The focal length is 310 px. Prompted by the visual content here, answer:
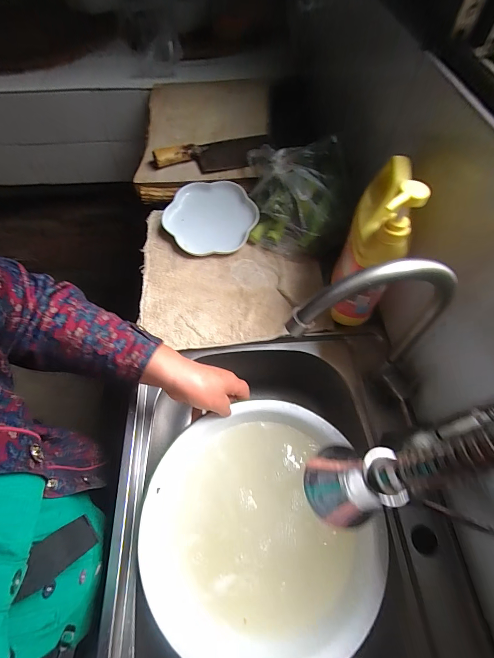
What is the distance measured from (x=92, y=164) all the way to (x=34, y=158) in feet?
0.613

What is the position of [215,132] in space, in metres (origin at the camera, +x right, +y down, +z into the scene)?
(-0.079, -0.489, 0.778)

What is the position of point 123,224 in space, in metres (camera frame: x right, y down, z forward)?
(-0.555, -0.468, 1.400)

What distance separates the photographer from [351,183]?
53.9 centimetres

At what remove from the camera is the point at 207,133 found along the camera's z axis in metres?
0.799

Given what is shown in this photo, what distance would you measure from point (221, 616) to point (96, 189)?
1.345m

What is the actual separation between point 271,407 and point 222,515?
0.512 ft

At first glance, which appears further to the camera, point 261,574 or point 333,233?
point 333,233

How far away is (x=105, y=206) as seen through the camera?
4.319 ft

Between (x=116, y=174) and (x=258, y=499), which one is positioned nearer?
(x=258, y=499)

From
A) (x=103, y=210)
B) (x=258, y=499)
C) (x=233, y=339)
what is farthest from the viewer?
(x=103, y=210)

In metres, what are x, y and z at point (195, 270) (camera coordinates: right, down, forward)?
(-0.099, -0.112, 0.596)

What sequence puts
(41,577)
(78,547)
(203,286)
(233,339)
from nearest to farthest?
(41,577) → (78,547) → (233,339) → (203,286)

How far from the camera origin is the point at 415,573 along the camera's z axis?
0.376 m

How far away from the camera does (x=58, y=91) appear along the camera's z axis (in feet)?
3.180

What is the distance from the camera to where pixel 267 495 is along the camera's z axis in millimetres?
424

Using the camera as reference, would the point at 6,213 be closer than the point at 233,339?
No

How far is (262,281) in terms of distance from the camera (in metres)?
0.587

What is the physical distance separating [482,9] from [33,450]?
65.4 cm

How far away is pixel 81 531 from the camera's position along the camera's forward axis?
0.997 ft

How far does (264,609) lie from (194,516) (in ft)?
0.433

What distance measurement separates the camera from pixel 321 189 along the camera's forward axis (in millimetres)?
567

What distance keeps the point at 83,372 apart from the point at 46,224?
4.598 feet
